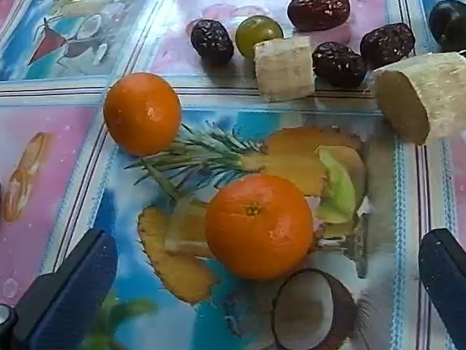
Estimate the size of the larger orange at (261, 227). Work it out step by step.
Actual size ≈ 3.4 cm
Edge pixels: (205, 227), (313, 227)
Size in the image = 313 - 205 = 108 px
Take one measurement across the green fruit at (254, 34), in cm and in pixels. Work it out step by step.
Actual size ≈ 2.1 cm
Edge pixels: (237, 47), (274, 20)
Size in the image = sqrt((274 - 237)^2 + (47 - 20)^2) = 46 px
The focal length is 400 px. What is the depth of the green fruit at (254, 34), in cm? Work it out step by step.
Depth = focal length * actual size / size in the image = 400 * 2.1 / 46 = 18.3 cm
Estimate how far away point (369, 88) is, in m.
0.169
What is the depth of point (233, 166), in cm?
15.8
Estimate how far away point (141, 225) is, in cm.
14.9
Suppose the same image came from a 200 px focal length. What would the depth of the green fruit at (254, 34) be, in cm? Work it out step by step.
Depth = focal length * actual size / size in the image = 200 * 2.1 / 46 = 9.1 cm
